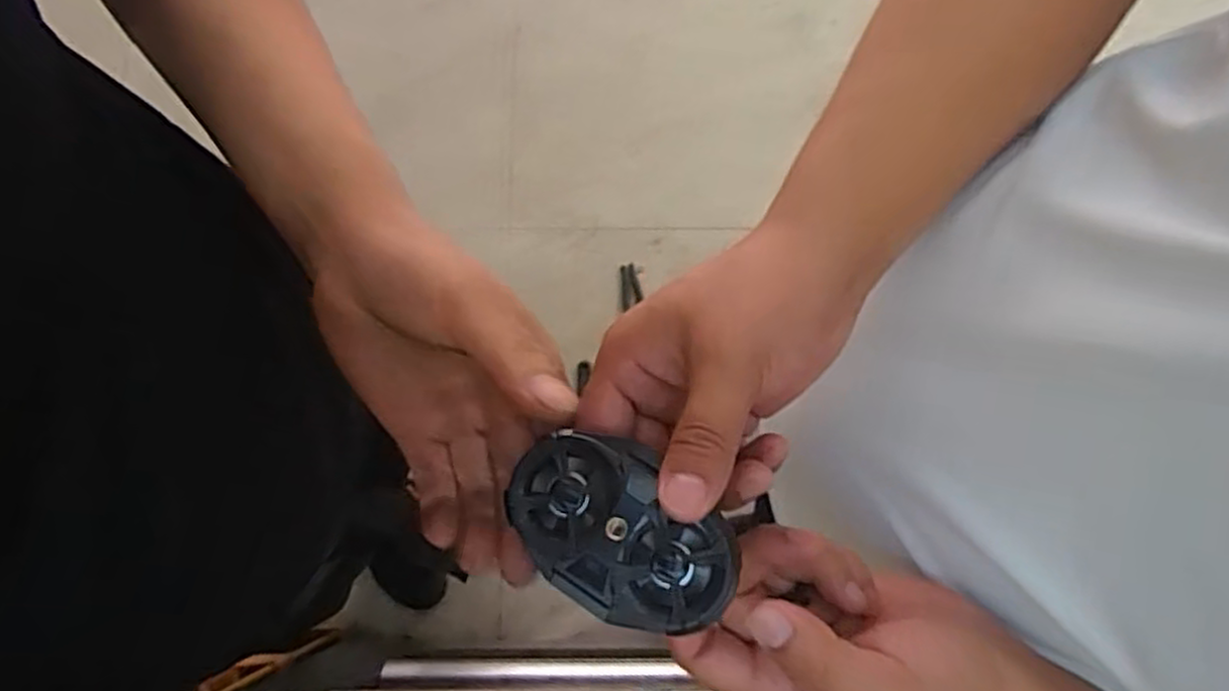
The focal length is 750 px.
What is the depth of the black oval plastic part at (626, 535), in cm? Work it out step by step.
Opposite edges: (529, 448), (713, 623)
Physical size: about 8.9 cm
Apparent size = sqrt((713 - 529)^2 + (623 - 448)^2) = 254 px
Distance from the camera = focal length * physical size / apparent size = 750 * 8.9 / 254 = 26.3 cm
